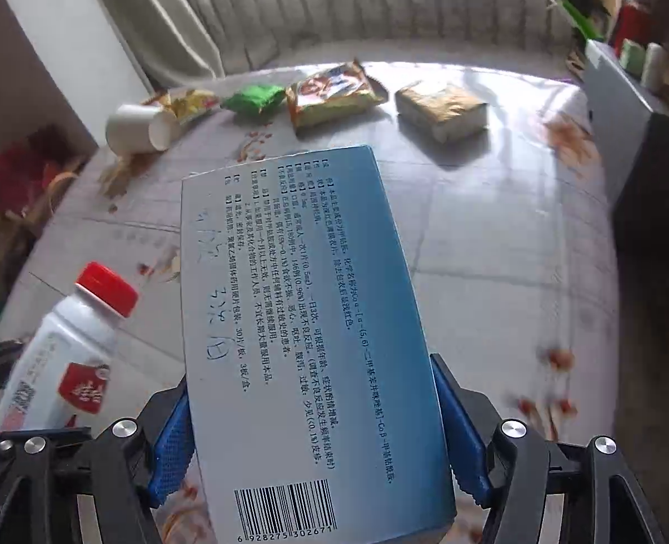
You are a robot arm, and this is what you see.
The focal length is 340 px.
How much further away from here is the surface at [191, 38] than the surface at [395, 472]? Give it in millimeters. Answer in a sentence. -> The depth of the surface at [191, 38] minus the depth of the surface at [395, 472] comes out to 988 millimeters.
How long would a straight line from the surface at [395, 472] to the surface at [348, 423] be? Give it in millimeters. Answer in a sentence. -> In the real scene, the surface at [395, 472] and the surface at [348, 423] are separated by 20 millimeters, point to point.
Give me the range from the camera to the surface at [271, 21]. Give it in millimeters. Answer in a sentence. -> The z-distance from the camera to the surface at [271, 21] is 1788 millimeters.
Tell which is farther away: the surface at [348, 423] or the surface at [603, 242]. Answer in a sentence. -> Of the two, the surface at [348, 423] and the surface at [603, 242], the farther is the surface at [603, 242].
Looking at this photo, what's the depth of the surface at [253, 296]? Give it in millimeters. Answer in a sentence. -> The camera sees the surface at [253, 296] at a depth of 106 millimeters.
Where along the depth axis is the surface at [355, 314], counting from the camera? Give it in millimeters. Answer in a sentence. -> The z-distance from the camera to the surface at [355, 314] is 105 millimeters.
